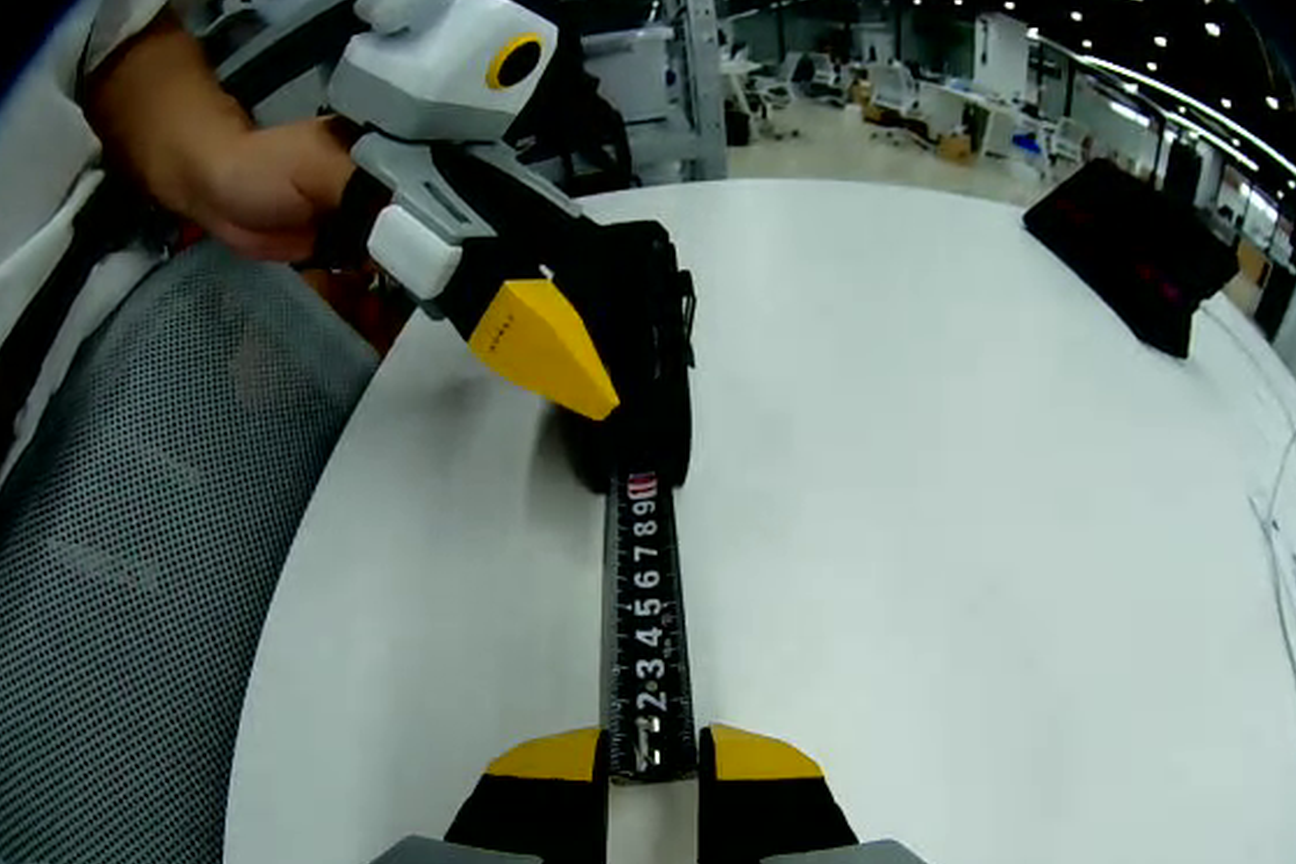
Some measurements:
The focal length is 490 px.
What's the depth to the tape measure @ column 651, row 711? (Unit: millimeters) 116
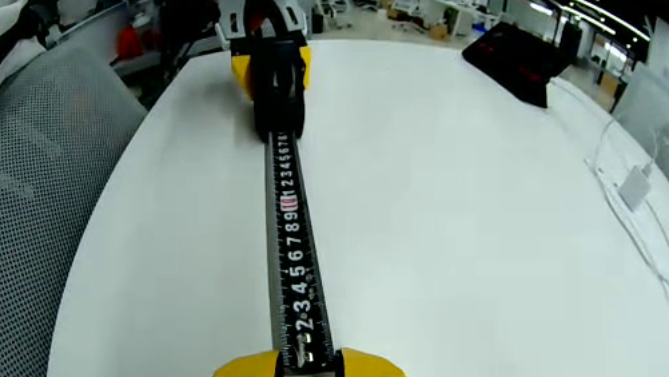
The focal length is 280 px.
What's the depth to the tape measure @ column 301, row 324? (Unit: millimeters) 125
